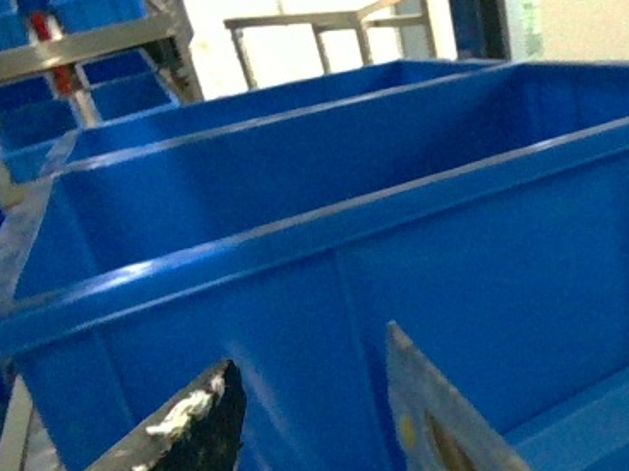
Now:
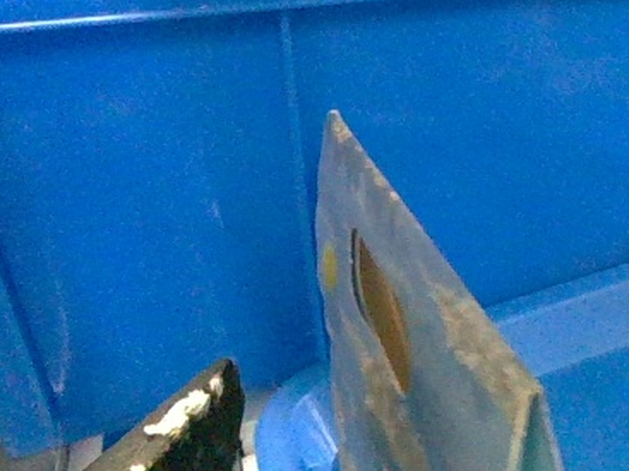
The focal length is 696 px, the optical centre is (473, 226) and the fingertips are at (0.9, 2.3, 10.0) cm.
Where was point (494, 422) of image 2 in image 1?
out of view
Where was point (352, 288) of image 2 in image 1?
[429, 448]
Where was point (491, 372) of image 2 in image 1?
out of view
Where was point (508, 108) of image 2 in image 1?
[510, 272]
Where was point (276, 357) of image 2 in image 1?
out of view
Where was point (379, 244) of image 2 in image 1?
[451, 422]
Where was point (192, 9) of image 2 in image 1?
[272, 261]
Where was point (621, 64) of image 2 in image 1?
[588, 220]
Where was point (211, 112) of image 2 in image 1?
[292, 331]
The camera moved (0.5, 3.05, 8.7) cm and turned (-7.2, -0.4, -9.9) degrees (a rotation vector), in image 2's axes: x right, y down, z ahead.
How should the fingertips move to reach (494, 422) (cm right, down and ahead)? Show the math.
Same point in image 1: out of view, so can't triangulate
Depth by eye ~ 10.3 cm
Right of the camera = (x - centre x) * depth / focal length = (494 - 473) * 10.3 / 696 = 0.3 cm
Down from the camera = (y - centre y) * depth / focal length = (422 - 226) * 10.3 / 696 = 2.9 cm
From the fingertips = (right, down, depth) - fingertips = (0.3, 2.9, 10.3) - (0.9, 2.3, 10.0) = (-0.6, 0.6, 0.3) cm
Between the fingers? yes
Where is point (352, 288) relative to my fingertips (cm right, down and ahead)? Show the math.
Same point in image 1: (429, 448)
Lens distortion: small
Corrected for the turn = (429, 448) rotated by (7.2, 0.4, 9.9) degrees = (406, 345)
Disparity in y = 345 - 288 = 57 px
Pixels from centre = 345 - 226 = 119 px
Depth = (focal length * move down - pixels from centre * move ahead) / disparity = (696 * 3.05 - 119 * 8.7) / 57 = (2122.8 - 1035.3) / 57 = 1087.5 / 57 = 19.1 cm
Right of the camera = (x - centre x) * depth / focal length = (352 - 473) * 19.1 / 696 = -3.3 cm
Down from the camera = (y - centre y) * depth / focal length = (288 - 226) * 19.1 / 696 = 1.7 cm
From the fingertips = (right, down, depth) - fingertips = (-3.3, 1.7, 19.1) - (0.9, 2.3, 10.0) = (-4.2, -0.6, 9.1) cm
Between the fingers? no
